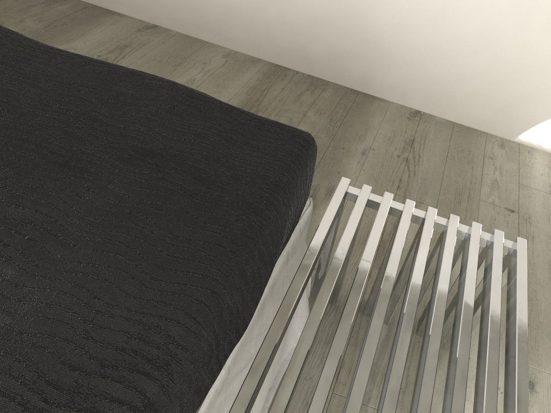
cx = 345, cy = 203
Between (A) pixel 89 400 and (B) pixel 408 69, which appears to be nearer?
(A) pixel 89 400

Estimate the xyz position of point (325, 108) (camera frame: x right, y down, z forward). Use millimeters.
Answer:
(-120, -548, 2736)

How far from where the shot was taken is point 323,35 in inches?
110

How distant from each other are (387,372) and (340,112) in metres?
1.92

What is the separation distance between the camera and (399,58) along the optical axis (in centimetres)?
276

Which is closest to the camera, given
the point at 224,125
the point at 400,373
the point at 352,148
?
the point at 400,373

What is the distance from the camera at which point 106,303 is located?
0.76m

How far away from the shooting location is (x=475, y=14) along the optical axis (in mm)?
2488

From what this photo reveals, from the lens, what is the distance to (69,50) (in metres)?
2.66

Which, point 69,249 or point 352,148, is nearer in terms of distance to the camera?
point 69,249

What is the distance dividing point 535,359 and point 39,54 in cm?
188

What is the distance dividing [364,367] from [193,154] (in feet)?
1.96

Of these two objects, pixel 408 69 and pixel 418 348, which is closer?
pixel 418 348

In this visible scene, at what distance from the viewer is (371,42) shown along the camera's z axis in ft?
9.00

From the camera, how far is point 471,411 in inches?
62.1

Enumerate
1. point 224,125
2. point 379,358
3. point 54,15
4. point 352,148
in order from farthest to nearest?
1. point 54,15
2. point 352,148
3. point 379,358
4. point 224,125

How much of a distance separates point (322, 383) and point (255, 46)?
8.12 feet

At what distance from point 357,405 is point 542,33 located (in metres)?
2.23

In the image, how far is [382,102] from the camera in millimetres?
2914

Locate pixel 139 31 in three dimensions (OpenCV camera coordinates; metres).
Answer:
(-1.30, -1.08, 2.96)

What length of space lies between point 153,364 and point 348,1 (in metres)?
2.38

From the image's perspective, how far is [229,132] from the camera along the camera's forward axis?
1127 millimetres

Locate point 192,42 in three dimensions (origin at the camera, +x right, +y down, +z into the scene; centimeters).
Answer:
(-97, -102, 299)
